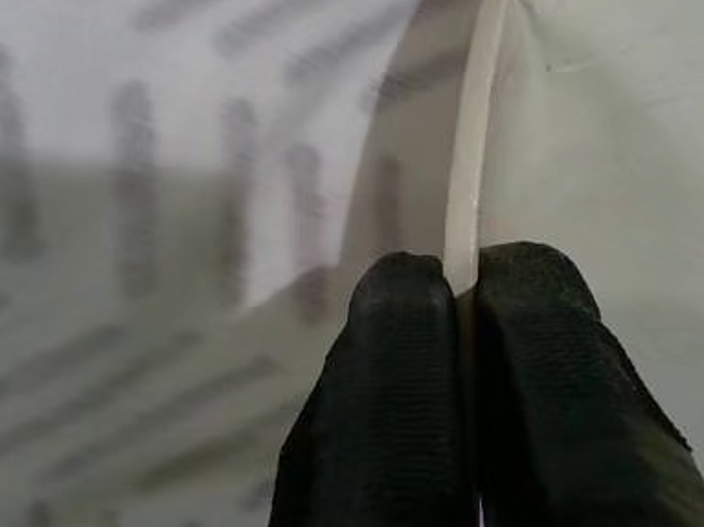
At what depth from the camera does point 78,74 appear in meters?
0.101

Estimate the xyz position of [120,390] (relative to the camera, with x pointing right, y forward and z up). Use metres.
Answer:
(-0.033, 0.111, -0.018)

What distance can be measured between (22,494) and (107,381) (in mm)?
21

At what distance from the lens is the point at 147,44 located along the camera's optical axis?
0.103 m

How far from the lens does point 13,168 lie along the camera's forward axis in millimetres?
101

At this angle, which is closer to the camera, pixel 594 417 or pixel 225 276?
pixel 594 417

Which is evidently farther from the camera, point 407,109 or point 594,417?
point 407,109

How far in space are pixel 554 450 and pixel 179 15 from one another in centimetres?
7.8

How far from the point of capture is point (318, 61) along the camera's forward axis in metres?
0.109

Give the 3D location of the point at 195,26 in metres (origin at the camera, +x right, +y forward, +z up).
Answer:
(-0.022, 0.105, 0.034)

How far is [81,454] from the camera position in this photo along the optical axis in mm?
113

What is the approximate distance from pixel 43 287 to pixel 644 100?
0.299ft

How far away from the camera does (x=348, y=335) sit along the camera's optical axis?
3.07 inches

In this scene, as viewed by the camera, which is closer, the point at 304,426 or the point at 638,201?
the point at 304,426

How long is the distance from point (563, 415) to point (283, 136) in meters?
0.064

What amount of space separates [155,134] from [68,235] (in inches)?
0.71

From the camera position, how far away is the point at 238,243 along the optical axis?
111 mm

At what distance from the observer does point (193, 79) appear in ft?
0.346

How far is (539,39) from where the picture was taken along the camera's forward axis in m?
0.105

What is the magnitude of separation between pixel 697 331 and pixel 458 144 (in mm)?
55

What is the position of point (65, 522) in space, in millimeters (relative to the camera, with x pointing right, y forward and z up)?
(-42, 115, -38)
